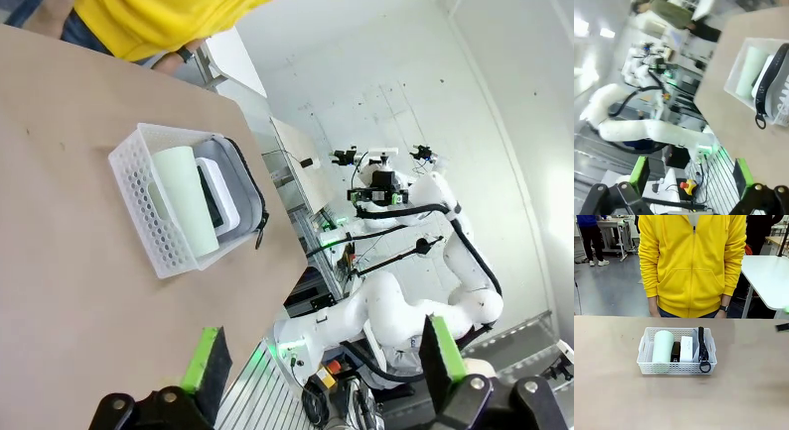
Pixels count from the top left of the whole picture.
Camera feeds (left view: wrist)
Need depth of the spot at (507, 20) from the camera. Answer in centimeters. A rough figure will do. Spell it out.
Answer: two hundred nine centimetres
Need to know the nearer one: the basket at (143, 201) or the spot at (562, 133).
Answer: the basket at (143, 201)
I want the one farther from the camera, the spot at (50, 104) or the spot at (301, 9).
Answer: the spot at (301, 9)
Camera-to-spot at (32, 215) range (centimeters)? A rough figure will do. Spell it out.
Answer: thirty-two centimetres
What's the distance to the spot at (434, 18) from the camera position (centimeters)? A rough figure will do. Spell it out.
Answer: two hundred ninety-nine centimetres
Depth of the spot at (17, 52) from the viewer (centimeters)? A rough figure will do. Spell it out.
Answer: thirty-four centimetres
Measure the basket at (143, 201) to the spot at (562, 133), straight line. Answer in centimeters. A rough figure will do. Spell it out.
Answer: two hundred eighty-four centimetres
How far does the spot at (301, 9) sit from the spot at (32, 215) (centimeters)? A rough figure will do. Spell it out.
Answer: two hundred ninety-six centimetres
